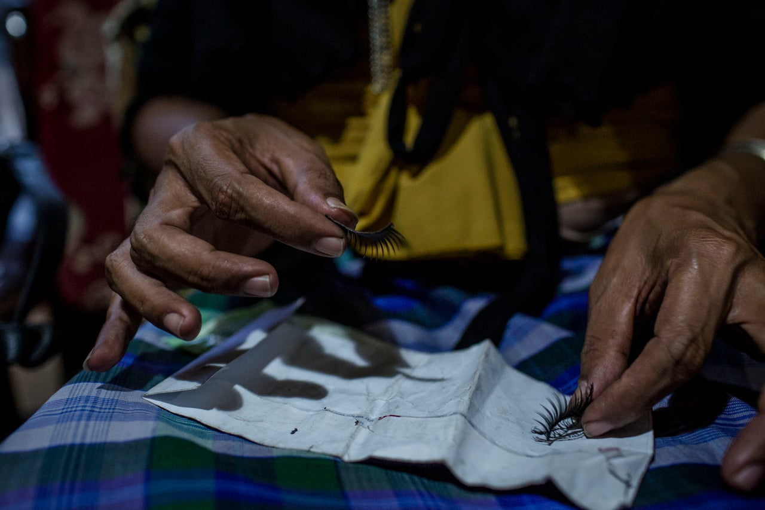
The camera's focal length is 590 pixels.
- the point at (239, 420) depth from viewpoint: 26.1 cm
- the folded white paper at (397, 411) depth from viewpoint: 26.7 cm
- the point at (470, 48) depth from viewpoint: 39.7 cm
